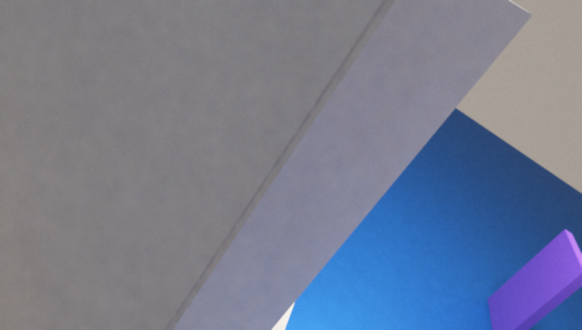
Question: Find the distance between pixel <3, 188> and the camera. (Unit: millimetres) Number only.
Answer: 438

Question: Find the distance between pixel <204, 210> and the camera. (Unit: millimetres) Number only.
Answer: 291

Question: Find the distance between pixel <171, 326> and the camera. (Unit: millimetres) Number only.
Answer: 325

